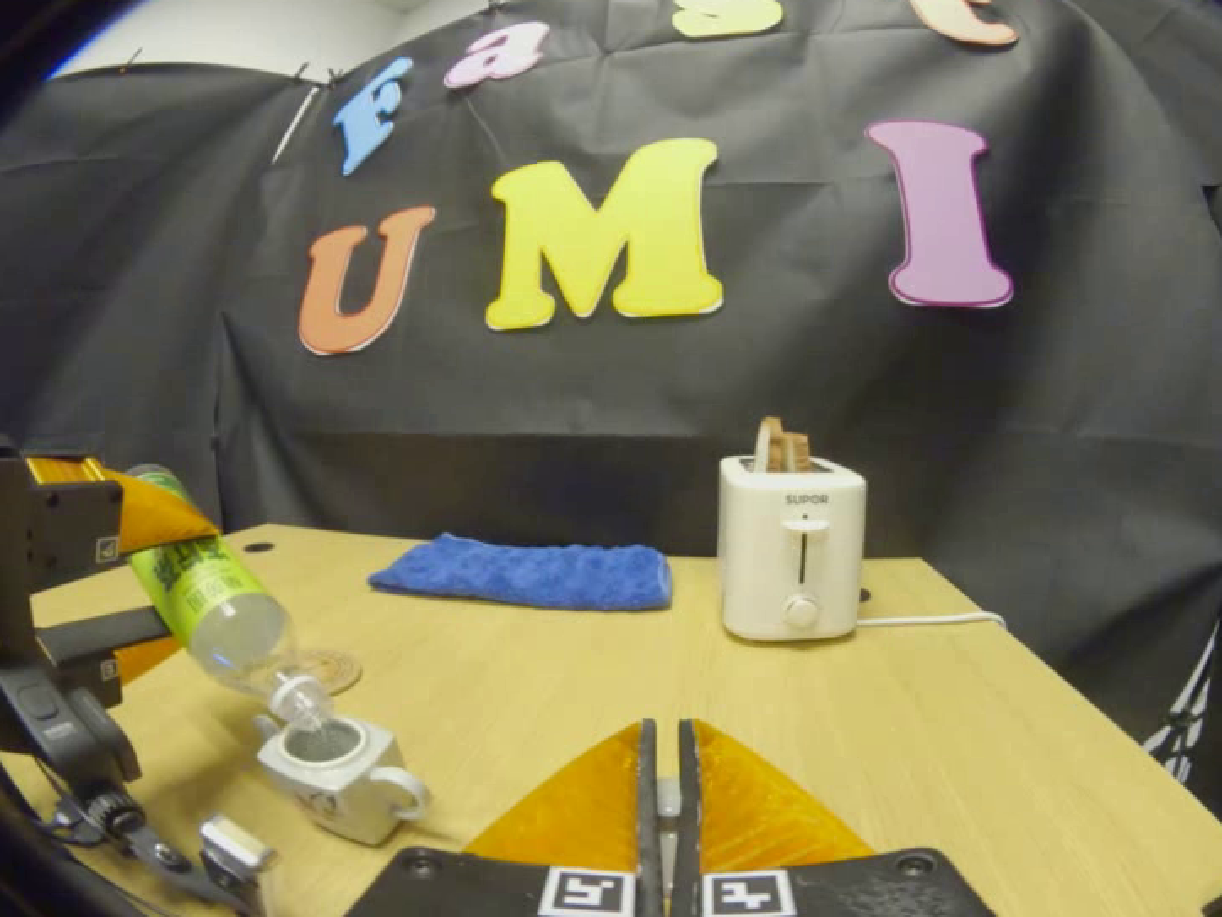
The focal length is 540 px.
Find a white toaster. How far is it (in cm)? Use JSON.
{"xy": [794, 549], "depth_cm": 43.1}
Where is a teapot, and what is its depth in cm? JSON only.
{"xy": [333, 769], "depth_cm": 16.3}
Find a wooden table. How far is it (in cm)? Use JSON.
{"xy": [942, 745], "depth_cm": 27.2}
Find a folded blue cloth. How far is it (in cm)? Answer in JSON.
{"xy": [522, 573], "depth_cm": 58.4}
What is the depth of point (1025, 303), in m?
0.497
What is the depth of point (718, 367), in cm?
63.4
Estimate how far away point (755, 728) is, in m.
0.317
